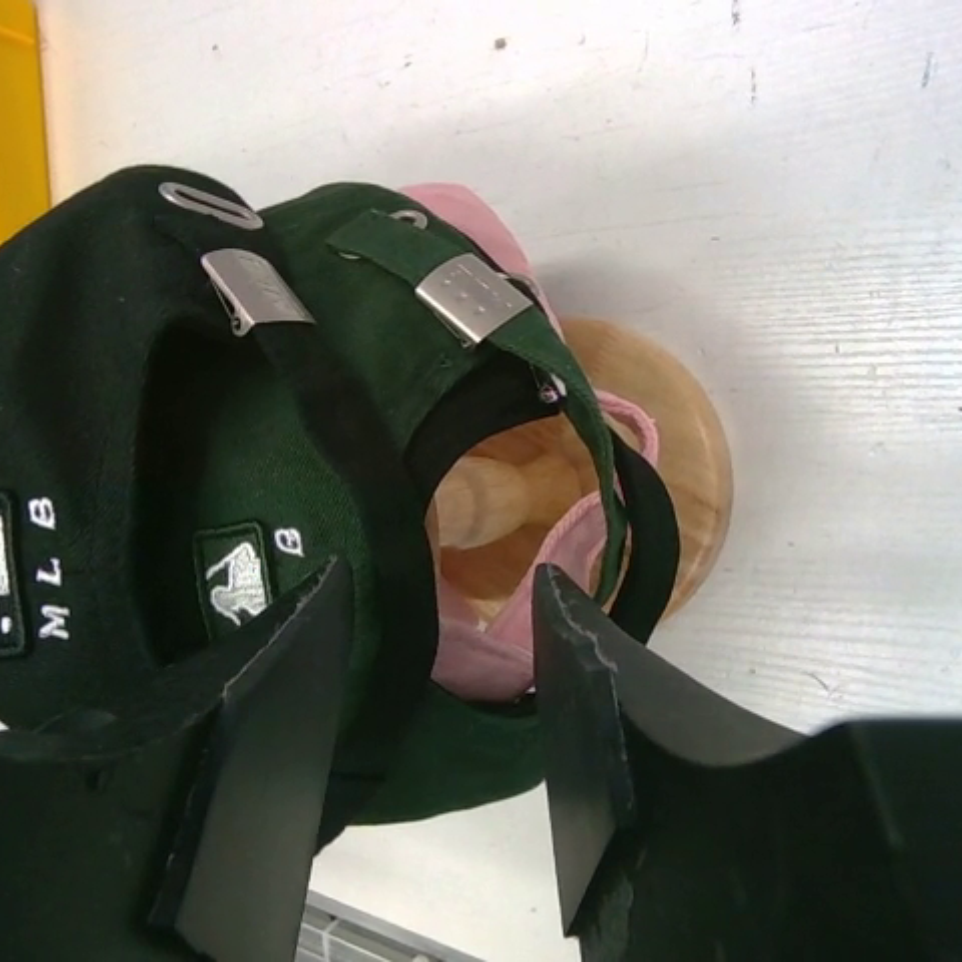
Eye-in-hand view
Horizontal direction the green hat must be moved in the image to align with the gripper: right.
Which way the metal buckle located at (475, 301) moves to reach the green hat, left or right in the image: left.
